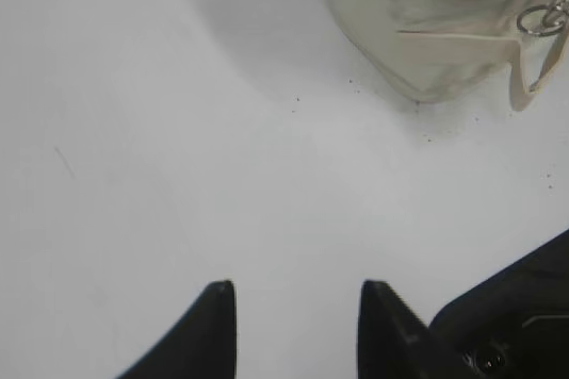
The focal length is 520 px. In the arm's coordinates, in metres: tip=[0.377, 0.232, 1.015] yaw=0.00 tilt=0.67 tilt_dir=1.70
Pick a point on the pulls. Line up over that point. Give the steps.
Pulls: pixel (555, 6)
Spot straight below the gripper: (326, 335)
Gap right in the image ≈ 0.149 m
Gap up in the image ≈ 0.202 m
Image right, in the arm's axes = (cos(yaw), sin(yaw)) = (cos(0.00), sin(0.00)) = (1.000, 0.000)
Image up, in the arm's axes = (-sin(yaw), cos(yaw)) = (0.000, 1.000)
Move = gap right * image right + gap up * image up = 0.149 * (1.000, 0.000) + 0.202 * (0.000, 1.000) = (0.149, 0.202) m
New position = tip + move = (0.377, 0.232) + (0.149, 0.202) = (0.526, 0.434) m
Length of the move = sqrt(0.149^2 + 0.202^2) = 0.251 m
Lined up already (within 0.02 m)? 0.251 >= 0.02, so no
